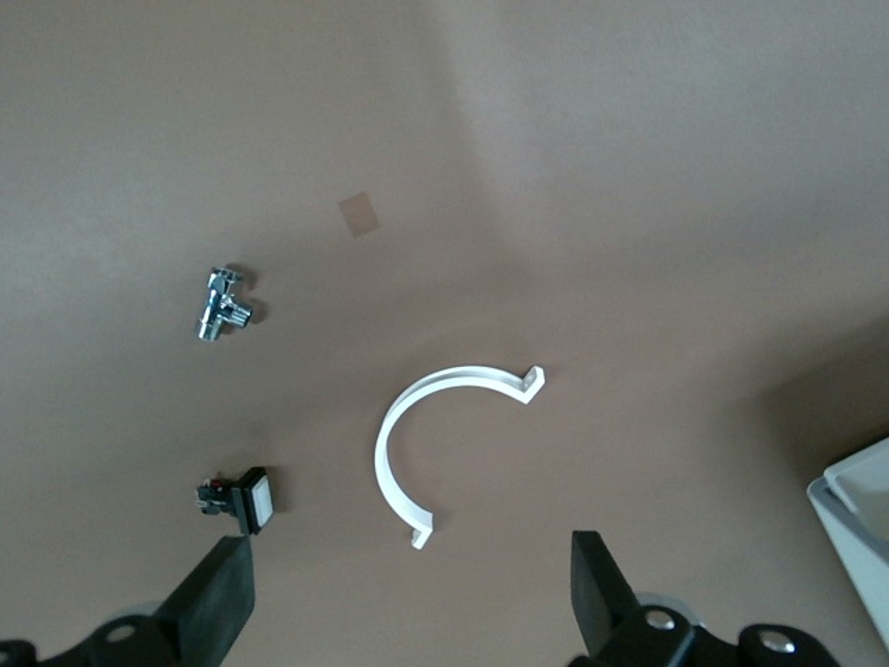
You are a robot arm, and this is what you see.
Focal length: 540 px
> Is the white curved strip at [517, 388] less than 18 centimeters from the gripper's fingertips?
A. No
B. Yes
A
